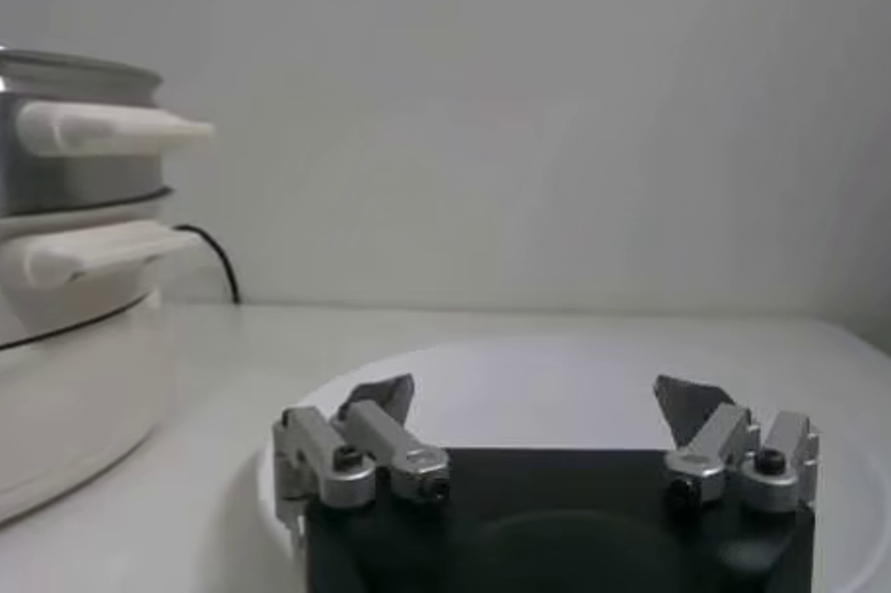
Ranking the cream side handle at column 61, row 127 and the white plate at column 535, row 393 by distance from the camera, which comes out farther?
white plate
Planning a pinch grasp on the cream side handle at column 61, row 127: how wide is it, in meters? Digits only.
0.022
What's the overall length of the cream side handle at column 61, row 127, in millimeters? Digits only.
90
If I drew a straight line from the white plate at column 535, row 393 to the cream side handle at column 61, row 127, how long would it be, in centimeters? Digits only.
30.9
